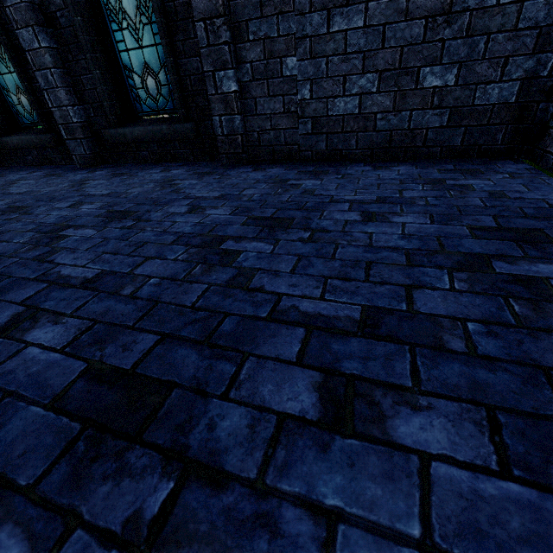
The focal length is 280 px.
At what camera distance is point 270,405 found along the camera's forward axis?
84 cm

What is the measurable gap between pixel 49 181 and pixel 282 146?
3576 millimetres

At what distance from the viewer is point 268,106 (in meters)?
3.57

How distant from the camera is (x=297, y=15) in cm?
299

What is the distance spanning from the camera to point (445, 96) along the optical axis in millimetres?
2957

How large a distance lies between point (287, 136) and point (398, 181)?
68.9 inches

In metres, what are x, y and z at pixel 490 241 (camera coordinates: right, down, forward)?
(1.20, -0.20, 1.56)

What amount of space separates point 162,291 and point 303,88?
3162 mm

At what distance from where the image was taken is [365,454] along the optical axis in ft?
2.32

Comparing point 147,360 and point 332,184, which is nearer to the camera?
point 147,360

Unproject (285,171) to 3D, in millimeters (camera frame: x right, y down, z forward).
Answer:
(112, -1295, 3410)

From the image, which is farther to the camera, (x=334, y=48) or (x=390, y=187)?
(x=334, y=48)

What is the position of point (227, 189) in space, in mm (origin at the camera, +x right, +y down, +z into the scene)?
(-519, -923, 2939)

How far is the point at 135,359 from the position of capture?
3.44 ft

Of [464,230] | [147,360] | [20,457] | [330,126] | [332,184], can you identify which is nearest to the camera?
[20,457]

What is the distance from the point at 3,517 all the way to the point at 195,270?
3.66 ft

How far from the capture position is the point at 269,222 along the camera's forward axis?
2.07 metres

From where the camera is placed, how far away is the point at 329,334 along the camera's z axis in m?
1.07

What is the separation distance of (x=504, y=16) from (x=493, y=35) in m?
0.13

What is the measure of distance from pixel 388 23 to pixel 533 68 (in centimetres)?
145

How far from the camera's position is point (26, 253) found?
1.97 m

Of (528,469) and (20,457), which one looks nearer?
(528,469)

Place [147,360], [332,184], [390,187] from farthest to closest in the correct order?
[332,184] > [390,187] > [147,360]
